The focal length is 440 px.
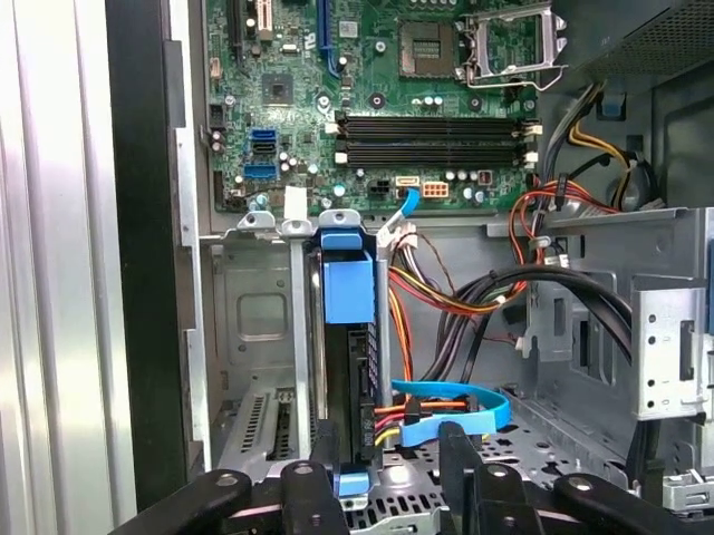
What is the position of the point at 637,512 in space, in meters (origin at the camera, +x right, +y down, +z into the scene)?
(0.060, 0.051, 0.093)

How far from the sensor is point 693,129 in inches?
13.26

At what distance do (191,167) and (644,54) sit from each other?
0.30 meters

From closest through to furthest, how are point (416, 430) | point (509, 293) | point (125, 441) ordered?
1. point (416, 430)
2. point (509, 293)
3. point (125, 441)

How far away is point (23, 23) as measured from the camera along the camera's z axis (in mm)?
315

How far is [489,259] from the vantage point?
1.200 feet

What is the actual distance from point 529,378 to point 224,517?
33.4 cm

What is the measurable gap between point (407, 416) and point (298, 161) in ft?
0.69

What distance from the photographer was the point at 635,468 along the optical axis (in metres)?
0.23

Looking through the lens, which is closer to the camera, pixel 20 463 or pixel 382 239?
pixel 382 239

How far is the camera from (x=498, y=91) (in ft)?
1.13

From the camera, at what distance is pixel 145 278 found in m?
0.17

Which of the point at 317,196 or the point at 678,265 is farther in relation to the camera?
the point at 317,196

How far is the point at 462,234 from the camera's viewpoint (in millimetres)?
361

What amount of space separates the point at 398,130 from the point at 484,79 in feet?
0.27

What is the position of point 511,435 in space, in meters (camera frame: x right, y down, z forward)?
(0.104, 0.109, 0.295)

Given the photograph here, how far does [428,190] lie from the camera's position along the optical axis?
332mm

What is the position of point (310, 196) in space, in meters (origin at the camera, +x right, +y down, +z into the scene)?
(-0.034, -0.057, 0.330)

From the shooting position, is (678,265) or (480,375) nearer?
(678,265)

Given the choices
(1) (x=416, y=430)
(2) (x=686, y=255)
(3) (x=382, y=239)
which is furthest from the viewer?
(3) (x=382, y=239)

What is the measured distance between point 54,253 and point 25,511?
19.9 centimetres

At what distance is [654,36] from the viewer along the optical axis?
10.57 inches

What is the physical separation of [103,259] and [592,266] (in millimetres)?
353
